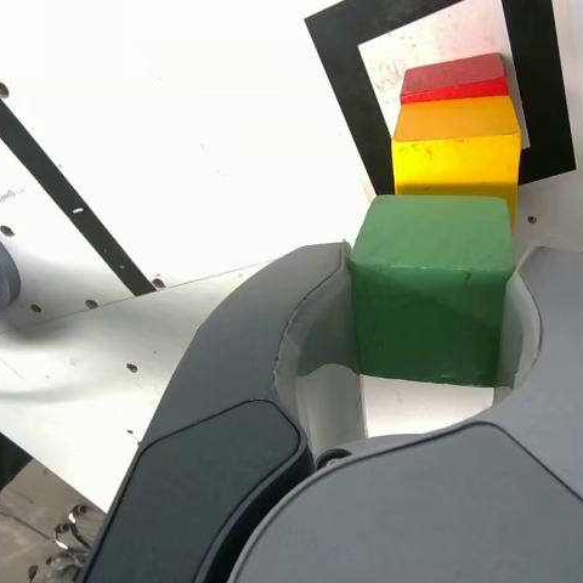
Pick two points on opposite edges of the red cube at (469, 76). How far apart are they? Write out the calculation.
Actual span: about 4.2 cm
Endpoints: (402, 82), (506, 73)
Apparent span = sqrt((506 - 402)^2 + (82 - 73)^2) = 104 px
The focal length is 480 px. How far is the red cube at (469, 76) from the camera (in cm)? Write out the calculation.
Depth = focal length * actual span / apparent span = 480 * 4.2 / 104 = 19.4 cm
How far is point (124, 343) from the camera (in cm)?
36.4
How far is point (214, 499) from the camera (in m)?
0.06
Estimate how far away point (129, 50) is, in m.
0.23
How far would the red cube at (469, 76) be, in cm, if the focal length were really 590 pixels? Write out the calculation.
Depth = focal length * actual span / apparent span = 590 * 4.2 / 104 = 23.8 cm
